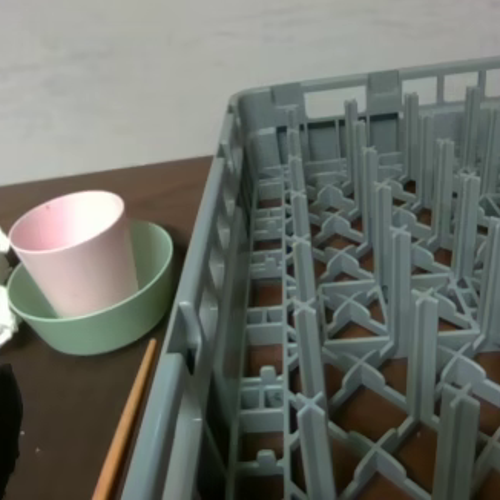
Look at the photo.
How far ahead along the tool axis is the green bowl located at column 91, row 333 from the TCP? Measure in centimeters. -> Approximately 18.5 centimeters.
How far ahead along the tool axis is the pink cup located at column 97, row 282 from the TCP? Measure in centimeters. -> Approximately 19.9 centimeters.
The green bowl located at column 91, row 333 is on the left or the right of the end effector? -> Left.
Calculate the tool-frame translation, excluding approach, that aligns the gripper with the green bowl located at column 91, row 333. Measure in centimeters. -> Left by 10.5 centimeters / down by 12.5 centimeters.
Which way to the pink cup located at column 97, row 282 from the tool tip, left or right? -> Left.
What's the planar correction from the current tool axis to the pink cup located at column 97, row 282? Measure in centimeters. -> Left by 10.1 centimeters / down by 9.6 centimeters.
